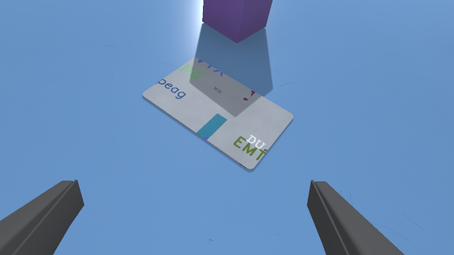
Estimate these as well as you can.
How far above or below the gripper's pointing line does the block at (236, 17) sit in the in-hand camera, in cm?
Moving 4.9 centimetres up aligns it.
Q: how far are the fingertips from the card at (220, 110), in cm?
It's 8.6 centimetres.
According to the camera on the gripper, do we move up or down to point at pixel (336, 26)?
Nudge it up.
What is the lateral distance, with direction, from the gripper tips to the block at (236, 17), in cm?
1.9 centimetres right to line up with the block at (236, 17).
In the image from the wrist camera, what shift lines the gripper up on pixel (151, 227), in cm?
Move 2.4 centimetres left and 3.5 centimetres down.
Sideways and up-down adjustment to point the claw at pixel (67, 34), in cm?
Needs 10.8 centimetres left and 3.8 centimetres up to point at pixel (67, 34).
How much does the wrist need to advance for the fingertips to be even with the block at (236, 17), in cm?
Roughly 14.6 centimetres ahead of the tips.
